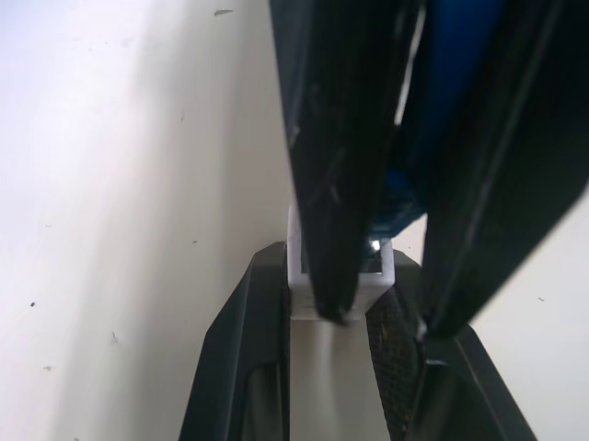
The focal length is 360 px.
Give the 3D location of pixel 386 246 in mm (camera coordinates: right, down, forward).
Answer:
(18, 5, 72)

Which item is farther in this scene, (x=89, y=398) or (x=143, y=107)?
(x=143, y=107)

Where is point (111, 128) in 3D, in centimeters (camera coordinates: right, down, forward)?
(-6.1, -3.1, 12.0)

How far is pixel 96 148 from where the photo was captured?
0.117 m

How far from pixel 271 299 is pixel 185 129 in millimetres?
76

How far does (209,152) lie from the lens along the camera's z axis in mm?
117

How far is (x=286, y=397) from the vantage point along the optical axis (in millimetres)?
64

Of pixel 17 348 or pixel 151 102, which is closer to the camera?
pixel 17 348

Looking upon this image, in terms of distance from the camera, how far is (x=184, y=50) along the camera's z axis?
0.131 m

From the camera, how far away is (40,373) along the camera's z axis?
0.095 m

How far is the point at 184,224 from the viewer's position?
0.108m

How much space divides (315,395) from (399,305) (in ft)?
0.127

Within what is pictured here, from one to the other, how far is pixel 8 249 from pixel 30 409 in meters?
0.045

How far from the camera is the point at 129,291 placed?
102mm

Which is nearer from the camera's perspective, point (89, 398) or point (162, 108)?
point (89, 398)

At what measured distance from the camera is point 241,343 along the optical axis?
6.1 cm

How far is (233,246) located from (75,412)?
0.059 m

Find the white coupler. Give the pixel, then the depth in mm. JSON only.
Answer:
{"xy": [379, 280], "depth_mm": 70}
